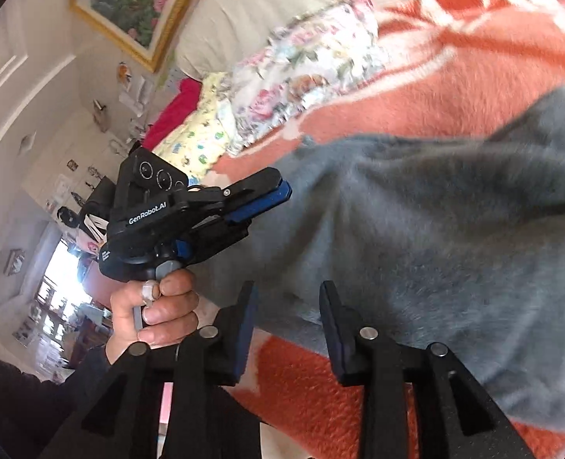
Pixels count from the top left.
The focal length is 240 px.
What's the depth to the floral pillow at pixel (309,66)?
Close to 14.9 in.
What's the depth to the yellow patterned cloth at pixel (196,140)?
Close to 23.2 in.
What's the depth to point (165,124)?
Close to 29.9 in.
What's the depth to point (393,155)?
Close to 7.6 in.
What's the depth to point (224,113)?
Close to 22.8 in.
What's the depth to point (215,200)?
Close to 6.0 in.
